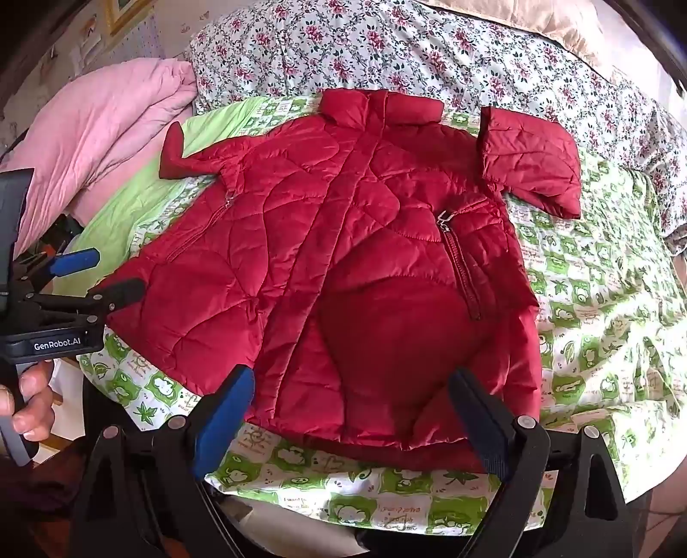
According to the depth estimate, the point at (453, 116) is 47 centimetres from the camera.
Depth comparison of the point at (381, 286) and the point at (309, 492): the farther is the point at (381, 286).
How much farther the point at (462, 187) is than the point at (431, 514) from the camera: 21 centimetres.
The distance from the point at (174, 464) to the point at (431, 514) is 16 centimetres.
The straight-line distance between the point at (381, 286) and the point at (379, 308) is 3 centimetres.
